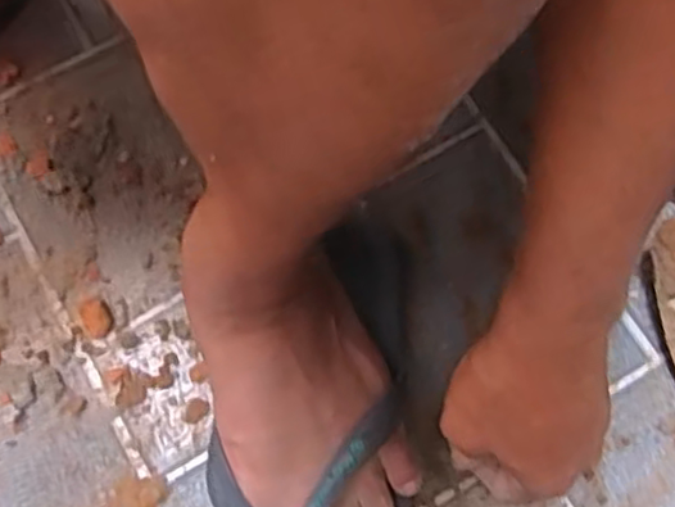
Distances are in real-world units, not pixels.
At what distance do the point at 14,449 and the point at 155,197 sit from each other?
0.602ft

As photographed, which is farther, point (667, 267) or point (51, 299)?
point (51, 299)

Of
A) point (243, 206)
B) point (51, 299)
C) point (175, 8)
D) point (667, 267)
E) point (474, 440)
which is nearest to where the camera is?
point (175, 8)

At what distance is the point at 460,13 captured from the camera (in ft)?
0.625

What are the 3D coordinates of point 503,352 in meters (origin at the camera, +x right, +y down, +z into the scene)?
(0.078, 0.046, 0.372)

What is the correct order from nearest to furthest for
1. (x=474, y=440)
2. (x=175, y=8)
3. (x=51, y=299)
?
(x=175, y=8) < (x=474, y=440) < (x=51, y=299)

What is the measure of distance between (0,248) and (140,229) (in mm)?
94

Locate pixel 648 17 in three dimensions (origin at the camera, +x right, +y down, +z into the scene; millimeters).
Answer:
(101, -76, 259)

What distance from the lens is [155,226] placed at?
1.862ft

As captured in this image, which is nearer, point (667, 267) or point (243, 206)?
point (243, 206)

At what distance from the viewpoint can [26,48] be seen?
0.645 m

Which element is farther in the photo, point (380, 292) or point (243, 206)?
point (380, 292)

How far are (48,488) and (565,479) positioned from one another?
313 millimetres

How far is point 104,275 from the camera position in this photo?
1.844ft

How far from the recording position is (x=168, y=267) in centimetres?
55.6

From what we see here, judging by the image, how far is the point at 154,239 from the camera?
0.564 meters

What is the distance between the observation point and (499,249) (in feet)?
1.719

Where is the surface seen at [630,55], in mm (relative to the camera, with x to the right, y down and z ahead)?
(99, -66, 271)

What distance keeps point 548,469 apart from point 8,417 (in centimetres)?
33.8

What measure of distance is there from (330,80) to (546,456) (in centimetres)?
25.1

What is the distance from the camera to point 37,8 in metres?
0.642

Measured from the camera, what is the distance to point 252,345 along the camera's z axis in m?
0.439

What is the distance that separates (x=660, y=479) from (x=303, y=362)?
0.734ft
